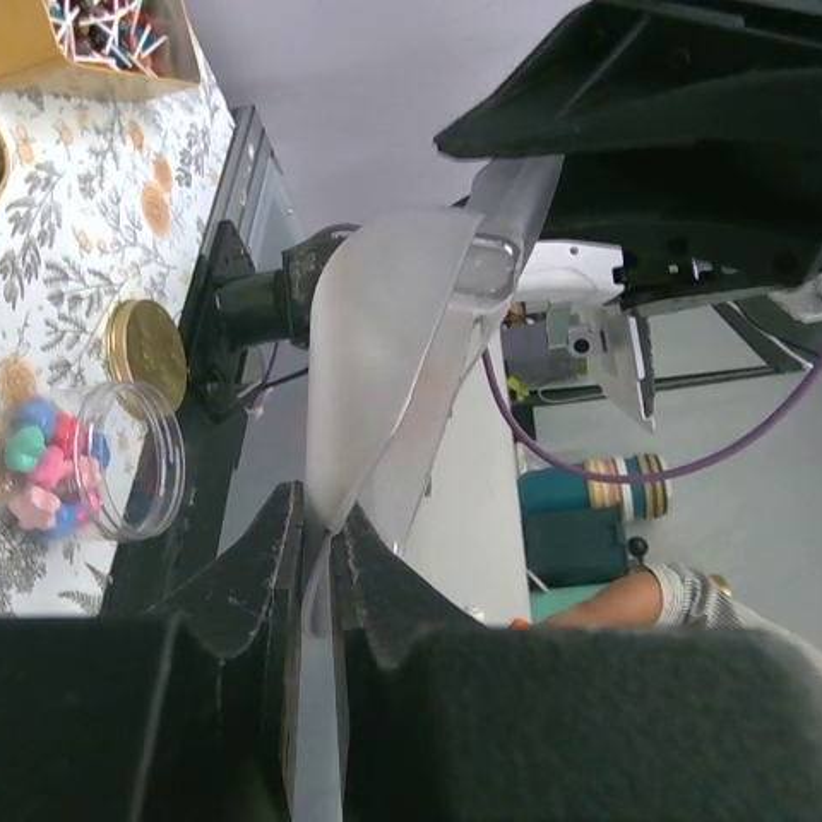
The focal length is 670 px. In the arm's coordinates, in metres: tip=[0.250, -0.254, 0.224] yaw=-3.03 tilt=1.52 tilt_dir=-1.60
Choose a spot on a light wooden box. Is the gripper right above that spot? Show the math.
Light wooden box: pixel (11, 33)
Going straight down, the gripper lands: left of the picture
Gap right in the picture: about -0.004 m
Gap up in the picture: about 0.282 m
Picture right, in the arm's axes = (cos(yaw), sin(yaw)) = (cos(-3.03), sin(-3.03)) = (-0.994, -0.111)
Picture up, in the arm's axes = (-sin(yaw), cos(yaw)) = (0.111, -0.994)
Move = gap right * picture right + gap up * picture up = -0.004 * (-0.994, -0.111) + 0.282 * (0.111, -0.994) = (0.035, -0.280) m
New position = tip + move = (0.250, -0.254) + (0.035, -0.280) = (0.285, -0.534) m
Distance to move = sqrt(0.035^2 + (-0.280)^2) = 0.282 m
Lined up (within 0.02 m)? 0.282 >= 0.02, so no
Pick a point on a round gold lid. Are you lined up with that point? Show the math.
Round gold lid: pixel (142, 334)
Going straight down, the gripper lands: left of the picture
Gap right in the picture: about 0.171 m
Gap up in the picture: about 0.220 m
Picture right, in the arm's axes = (cos(yaw), sin(yaw)) = (cos(-3.03), sin(-3.03)) = (-0.994, -0.111)
Picture up, in the arm's axes = (-sin(yaw), cos(yaw)) = (0.111, -0.994)
Move = gap right * picture right + gap up * picture up = 0.171 * (-0.994, -0.111) + 0.220 * (0.111, -0.994) = (-0.146, -0.238) m
New position = tip + move = (0.250, -0.254) + (-0.146, -0.238) = (0.104, -0.492) m
Distance to move = sqrt((-0.146)^2 + (-0.238)^2) = 0.279 m
Lined up (within 0.02 m)? 0.279 >= 0.02, so no
